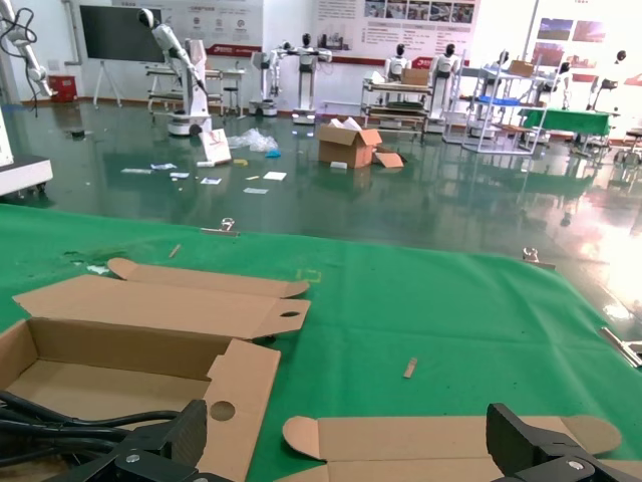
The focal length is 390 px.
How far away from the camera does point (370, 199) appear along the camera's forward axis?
3216mm

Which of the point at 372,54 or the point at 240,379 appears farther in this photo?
the point at 372,54

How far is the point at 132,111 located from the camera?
5.454 metres

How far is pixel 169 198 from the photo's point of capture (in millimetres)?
2964

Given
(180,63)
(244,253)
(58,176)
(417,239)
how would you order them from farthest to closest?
(180,63), (58,176), (417,239), (244,253)

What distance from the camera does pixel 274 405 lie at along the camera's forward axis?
0.385m

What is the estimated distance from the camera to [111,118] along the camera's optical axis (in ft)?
16.524

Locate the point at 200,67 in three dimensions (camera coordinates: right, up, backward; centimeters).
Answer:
(-136.5, 195.0, -433.3)

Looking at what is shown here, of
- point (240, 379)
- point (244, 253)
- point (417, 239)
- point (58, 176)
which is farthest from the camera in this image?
point (58, 176)

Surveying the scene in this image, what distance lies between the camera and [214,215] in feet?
9.010

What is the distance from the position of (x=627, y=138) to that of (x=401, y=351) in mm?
5977

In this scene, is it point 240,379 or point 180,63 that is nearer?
point 240,379

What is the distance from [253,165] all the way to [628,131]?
15.213 ft

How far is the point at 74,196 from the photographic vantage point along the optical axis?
2848mm

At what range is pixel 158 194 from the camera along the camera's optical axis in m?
3.028

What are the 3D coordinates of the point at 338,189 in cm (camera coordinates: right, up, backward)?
(13.3, 46.8, -339.8)

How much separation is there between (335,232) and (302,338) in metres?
2.156

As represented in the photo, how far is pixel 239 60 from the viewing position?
5423 mm

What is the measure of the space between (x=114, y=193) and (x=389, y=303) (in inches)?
117.48

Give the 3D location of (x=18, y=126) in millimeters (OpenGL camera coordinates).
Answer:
(-3557, 1373, -4537)

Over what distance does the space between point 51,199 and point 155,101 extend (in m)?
3.271

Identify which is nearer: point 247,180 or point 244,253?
point 244,253

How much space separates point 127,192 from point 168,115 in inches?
105.83
